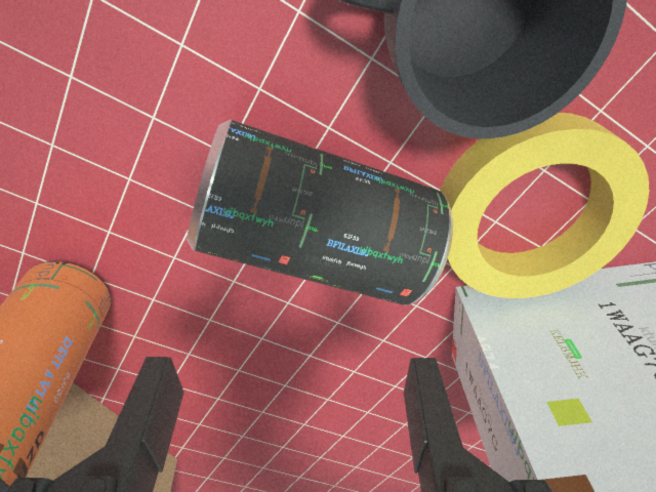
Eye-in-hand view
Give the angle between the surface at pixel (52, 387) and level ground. 90 deg
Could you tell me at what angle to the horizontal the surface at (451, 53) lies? 0 deg
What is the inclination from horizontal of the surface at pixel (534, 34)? 82 deg
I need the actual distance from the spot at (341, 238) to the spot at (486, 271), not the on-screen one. 11 cm
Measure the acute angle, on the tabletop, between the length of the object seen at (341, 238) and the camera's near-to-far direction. 65 deg
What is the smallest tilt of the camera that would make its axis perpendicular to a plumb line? 54 deg
